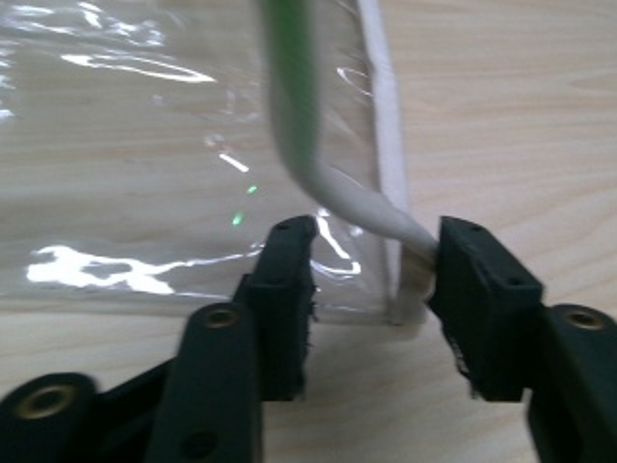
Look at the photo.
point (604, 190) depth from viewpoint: 6.3in.
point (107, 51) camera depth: 6.7in.
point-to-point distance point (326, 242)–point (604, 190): 4.8in.
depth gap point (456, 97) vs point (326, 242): 2.1in.
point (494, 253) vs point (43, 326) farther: Point (43, 326).
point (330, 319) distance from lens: 4.9in.
